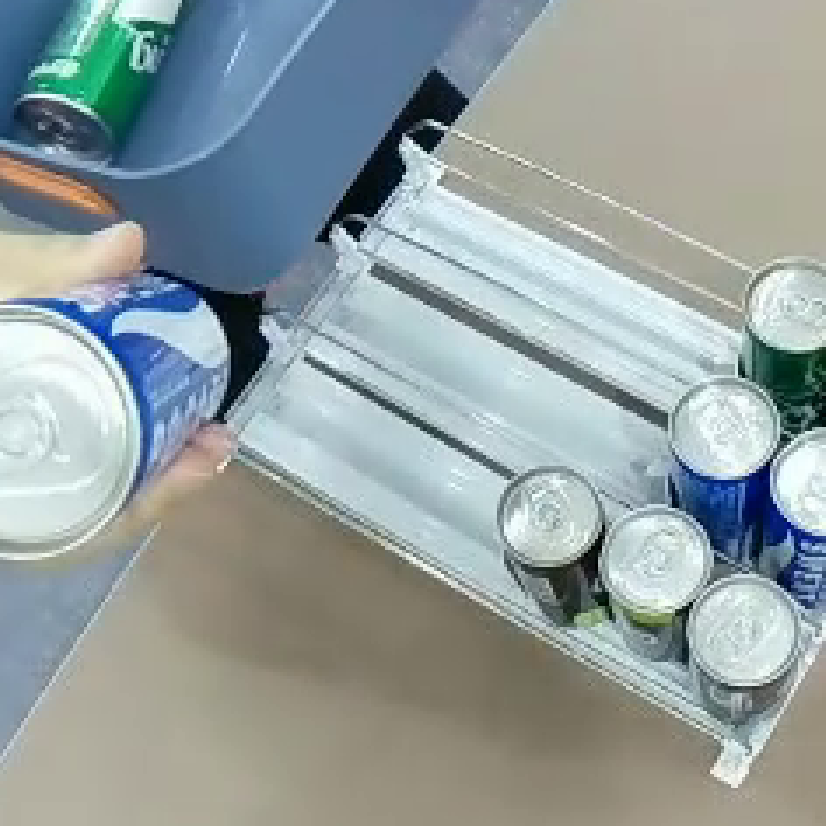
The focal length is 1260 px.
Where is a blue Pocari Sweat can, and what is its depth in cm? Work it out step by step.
Pixel: (726, 414)
Endpoints: (673, 470), (768, 470)
Size in pixels = 768 − 673 = 95 px
Real size ≈ 4.3 cm
Depth = focal length × real size / size in pixels = 1260 × 4.3 / 95 = 57.0 cm
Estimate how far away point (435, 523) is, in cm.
72.3
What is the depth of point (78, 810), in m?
0.689
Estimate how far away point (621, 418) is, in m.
0.732
